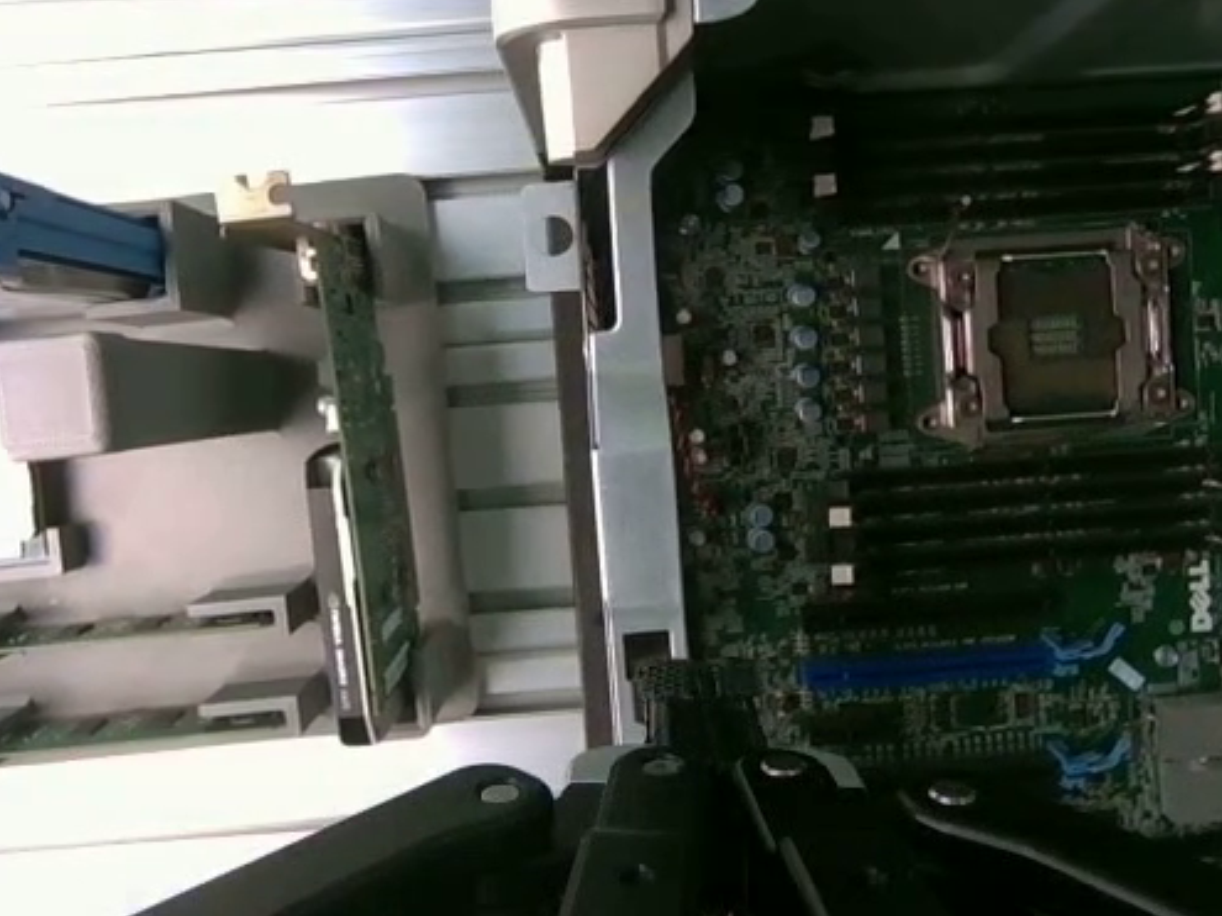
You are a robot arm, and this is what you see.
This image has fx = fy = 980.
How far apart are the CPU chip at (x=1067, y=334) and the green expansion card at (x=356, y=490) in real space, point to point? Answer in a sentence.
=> I'd say 253 mm.
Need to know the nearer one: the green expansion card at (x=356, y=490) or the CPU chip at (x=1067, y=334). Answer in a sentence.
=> The closer one is the green expansion card.
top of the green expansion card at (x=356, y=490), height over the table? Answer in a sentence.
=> Its top is 80 mm up.
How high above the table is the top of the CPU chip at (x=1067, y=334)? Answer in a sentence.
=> Its top is 19 mm up.
